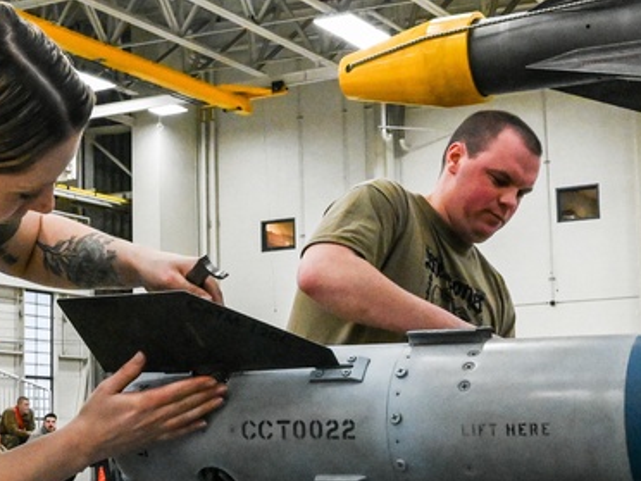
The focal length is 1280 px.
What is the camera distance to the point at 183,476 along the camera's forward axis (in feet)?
7.36

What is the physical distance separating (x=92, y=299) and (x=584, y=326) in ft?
51.4

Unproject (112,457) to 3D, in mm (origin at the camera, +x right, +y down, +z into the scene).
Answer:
(-347, 363, 2126)

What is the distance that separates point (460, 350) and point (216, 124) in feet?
59.1

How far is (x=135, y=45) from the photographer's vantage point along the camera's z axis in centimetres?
1831

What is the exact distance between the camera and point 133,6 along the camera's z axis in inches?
680

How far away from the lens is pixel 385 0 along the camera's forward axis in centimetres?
1611

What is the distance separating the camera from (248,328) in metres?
2.12

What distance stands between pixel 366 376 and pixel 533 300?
15558mm

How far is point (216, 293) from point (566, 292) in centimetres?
1529

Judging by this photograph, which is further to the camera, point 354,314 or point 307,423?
point 354,314

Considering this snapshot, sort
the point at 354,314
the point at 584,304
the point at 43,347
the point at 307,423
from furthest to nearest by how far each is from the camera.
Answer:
the point at 43,347 → the point at 584,304 → the point at 354,314 → the point at 307,423

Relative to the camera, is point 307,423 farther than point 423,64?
No

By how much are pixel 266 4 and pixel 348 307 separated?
45.0 feet

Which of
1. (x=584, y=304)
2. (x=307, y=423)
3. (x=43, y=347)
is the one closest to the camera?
(x=307, y=423)

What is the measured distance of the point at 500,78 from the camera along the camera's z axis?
336 centimetres

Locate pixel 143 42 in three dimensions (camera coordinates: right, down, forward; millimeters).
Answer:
(-2535, -2837, 18374)

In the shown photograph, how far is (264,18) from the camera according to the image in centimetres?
1679

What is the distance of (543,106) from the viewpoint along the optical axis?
17.7m

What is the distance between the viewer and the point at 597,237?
56.1ft

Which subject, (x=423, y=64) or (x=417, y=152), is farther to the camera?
(x=417, y=152)

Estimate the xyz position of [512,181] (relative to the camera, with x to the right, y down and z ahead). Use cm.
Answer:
(52, -16, 347)

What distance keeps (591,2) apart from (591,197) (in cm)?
1453
